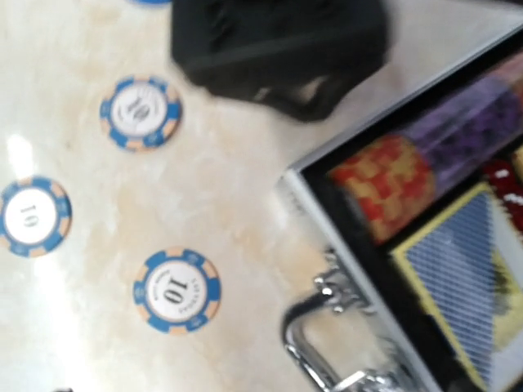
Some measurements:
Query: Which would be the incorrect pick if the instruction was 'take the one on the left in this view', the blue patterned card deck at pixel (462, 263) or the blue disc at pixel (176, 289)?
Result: the blue patterned card deck
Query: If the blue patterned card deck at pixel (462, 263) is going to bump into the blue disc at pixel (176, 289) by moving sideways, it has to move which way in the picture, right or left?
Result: left
